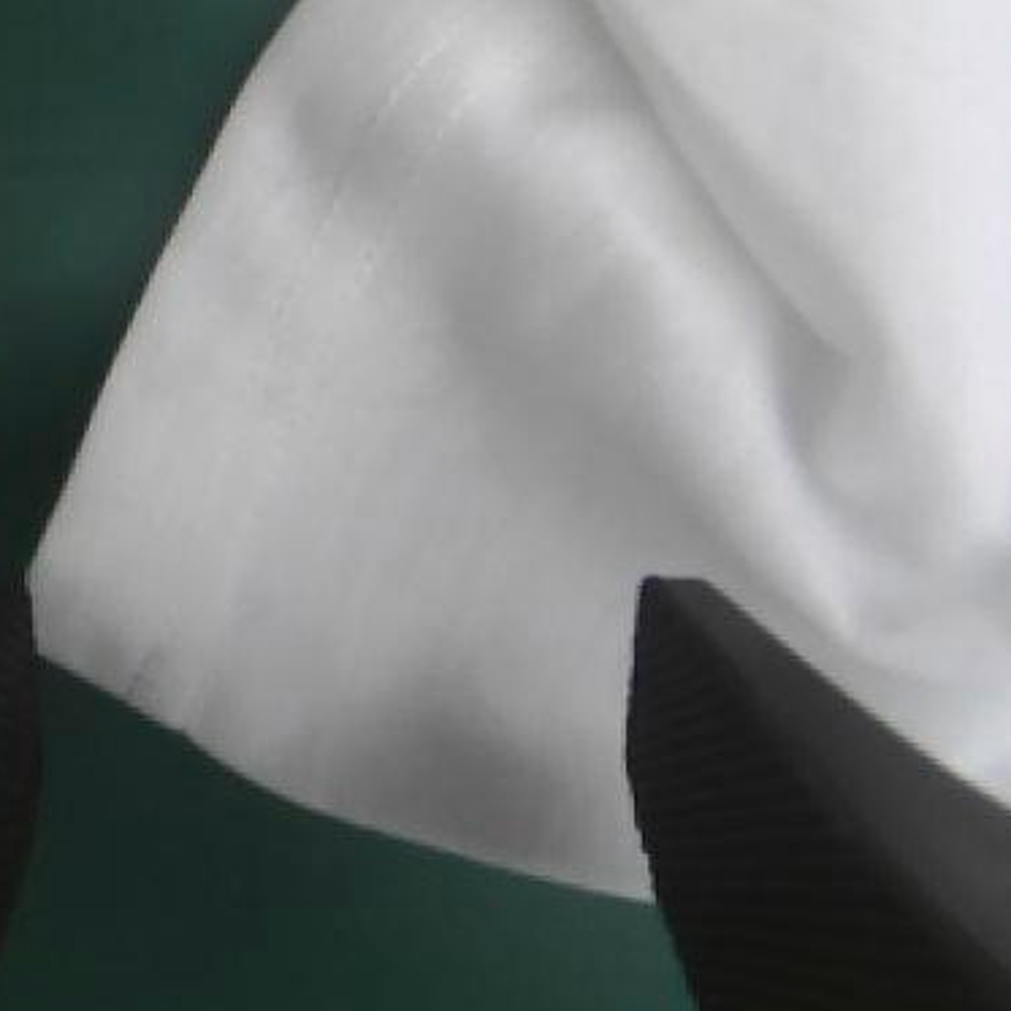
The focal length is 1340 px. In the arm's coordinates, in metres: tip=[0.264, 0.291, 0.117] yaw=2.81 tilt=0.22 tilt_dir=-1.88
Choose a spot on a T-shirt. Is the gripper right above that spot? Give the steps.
T-shirt: at (529, 418)
Going straight down, the gripper lands at: (321, 583)
Error right in the image: about 0.022 m
Error up in the image: about 0.019 m
Image right, in the arm's axes = (cos(yaw), sin(yaw)) = (cos(2.81), sin(2.81)) = (-0.946, 0.326)
Image up, in the arm's axes = (-sin(yaw), cos(yaw)) = (-0.326, -0.946)
Move = error right * image right + error up * image up = 0.022 * (-0.946, 0.326) + 0.019 * (-0.326, -0.946) = (-0.027, -0.011) m
Goal = tip + move = (0.264, 0.291) + (-0.027, -0.011) = (0.237, 0.280) m
Distance to move = sqrt((-0.027)^2 + (-0.011)^2) = 0.029 m
Lined up (within 0.02 m)? 0.029 >= 0.02, so no
